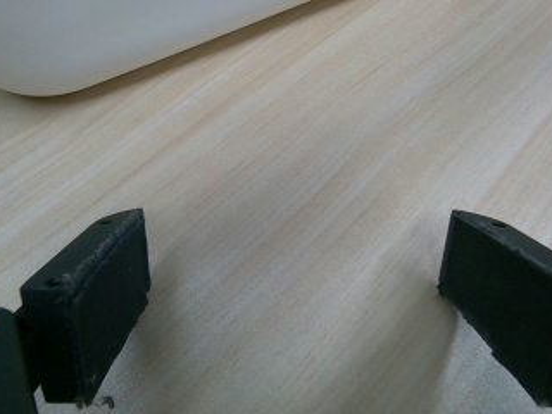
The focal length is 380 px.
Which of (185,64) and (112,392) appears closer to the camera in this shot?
(112,392)

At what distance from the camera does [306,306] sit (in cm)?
10.7

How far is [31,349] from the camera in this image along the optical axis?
0.057 m

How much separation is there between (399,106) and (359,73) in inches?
0.87

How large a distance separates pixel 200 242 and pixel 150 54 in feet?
0.260

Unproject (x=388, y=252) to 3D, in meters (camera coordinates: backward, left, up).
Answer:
(-0.116, -0.034, -0.014)

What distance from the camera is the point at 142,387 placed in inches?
3.74

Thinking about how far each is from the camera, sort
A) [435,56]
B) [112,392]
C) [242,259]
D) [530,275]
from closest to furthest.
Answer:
[530,275]
[112,392]
[242,259]
[435,56]

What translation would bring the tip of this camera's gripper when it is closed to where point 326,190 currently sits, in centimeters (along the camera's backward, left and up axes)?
(-1.2, -1.1, 1.3)

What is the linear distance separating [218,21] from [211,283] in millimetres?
104

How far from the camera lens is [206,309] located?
10.6 cm

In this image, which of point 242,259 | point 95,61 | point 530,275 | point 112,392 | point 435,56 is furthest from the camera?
point 435,56

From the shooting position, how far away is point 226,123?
13.9 cm

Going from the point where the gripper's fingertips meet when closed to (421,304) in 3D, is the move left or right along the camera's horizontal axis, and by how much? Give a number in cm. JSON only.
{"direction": "right", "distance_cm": 3.6}

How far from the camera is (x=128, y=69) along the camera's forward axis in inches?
5.60

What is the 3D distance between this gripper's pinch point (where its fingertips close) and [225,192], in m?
0.028

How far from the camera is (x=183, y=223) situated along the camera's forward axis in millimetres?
119

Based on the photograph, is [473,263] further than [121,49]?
No

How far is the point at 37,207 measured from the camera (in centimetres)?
12.1

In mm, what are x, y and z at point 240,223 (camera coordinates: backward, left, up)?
(-119, 11, -5)

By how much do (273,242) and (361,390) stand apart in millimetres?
47

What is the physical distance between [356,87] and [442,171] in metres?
0.047

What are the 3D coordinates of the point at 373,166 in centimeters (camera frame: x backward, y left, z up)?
(-13.1, -3.4, 1.4)

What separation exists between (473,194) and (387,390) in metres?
0.070

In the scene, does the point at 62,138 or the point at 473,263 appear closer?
the point at 473,263

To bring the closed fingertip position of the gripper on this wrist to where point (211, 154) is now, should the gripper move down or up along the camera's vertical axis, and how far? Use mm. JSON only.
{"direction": "up", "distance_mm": 26}

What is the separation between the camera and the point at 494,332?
2.86 inches
